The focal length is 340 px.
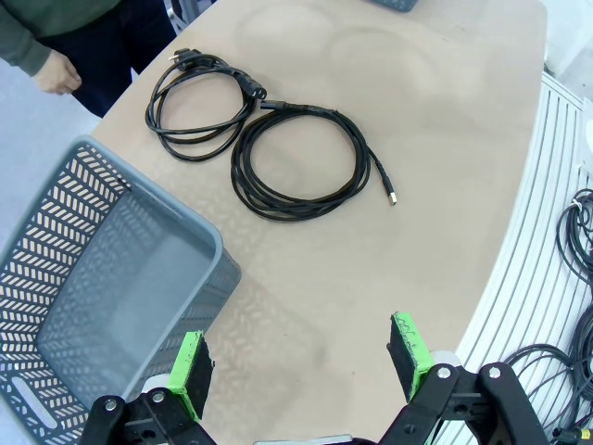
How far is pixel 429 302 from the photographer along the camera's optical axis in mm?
360

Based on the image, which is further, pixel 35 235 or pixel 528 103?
pixel 528 103

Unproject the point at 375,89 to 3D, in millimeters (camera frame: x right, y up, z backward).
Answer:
(113, 195, -441)

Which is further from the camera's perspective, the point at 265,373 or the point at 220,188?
the point at 220,188

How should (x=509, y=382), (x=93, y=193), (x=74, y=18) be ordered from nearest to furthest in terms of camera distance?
(x=509, y=382), (x=93, y=193), (x=74, y=18)

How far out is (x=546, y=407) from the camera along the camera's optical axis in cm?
42.7

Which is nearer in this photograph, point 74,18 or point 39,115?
point 74,18

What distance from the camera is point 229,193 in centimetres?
40.8

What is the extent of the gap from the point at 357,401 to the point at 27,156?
193.8cm

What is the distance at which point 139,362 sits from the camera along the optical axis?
1.156 feet

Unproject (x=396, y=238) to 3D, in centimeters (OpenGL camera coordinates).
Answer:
(11.7, -1.4, -38.2)

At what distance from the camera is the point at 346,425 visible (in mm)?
327

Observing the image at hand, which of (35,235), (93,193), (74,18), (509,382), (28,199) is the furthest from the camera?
(28,199)

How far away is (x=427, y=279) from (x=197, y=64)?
44.1 centimetres

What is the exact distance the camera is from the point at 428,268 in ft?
1.217

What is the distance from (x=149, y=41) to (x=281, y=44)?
52.6cm

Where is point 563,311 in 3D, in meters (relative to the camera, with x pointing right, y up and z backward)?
(0.506, -0.159, -0.474)

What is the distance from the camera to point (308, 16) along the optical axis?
1.607 feet

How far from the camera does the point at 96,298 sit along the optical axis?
0.376 meters

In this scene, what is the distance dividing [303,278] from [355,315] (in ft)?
0.236

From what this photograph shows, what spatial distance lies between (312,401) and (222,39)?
0.541 metres

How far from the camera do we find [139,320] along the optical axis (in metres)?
0.367

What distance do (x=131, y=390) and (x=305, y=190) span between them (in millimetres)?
289
